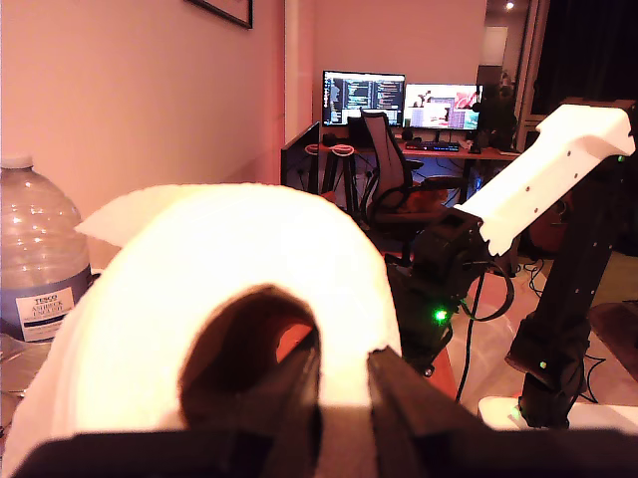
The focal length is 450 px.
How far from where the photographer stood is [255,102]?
1.832 m

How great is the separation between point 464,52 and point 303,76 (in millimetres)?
1003

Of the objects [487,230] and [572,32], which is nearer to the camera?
[487,230]

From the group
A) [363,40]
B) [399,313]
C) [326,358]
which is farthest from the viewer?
[363,40]

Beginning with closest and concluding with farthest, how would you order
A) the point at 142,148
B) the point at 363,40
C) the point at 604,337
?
1. the point at 142,148
2. the point at 604,337
3. the point at 363,40

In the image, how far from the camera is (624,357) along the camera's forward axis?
200.0 cm

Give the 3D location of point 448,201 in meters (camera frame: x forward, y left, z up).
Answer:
(2.163, -0.586, 0.205)

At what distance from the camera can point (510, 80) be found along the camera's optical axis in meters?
2.850

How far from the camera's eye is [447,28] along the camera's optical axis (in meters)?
2.598

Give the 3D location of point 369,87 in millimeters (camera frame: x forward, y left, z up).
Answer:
(2632, -253, 917)

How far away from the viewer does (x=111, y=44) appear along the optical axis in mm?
889

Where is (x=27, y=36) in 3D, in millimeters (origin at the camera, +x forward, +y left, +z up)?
(681, 452, 316)

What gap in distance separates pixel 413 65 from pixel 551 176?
238.6 cm

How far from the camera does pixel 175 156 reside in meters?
1.196

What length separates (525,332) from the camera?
24.05 inches

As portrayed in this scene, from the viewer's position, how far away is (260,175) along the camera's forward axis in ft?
6.501

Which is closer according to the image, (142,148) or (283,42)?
(142,148)

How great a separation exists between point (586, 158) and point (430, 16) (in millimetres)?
2413

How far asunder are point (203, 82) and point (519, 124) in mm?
2290

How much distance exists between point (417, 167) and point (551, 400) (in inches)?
77.65

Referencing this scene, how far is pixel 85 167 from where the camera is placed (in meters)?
0.846

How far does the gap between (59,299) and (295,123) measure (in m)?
1.843

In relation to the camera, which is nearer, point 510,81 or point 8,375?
point 8,375
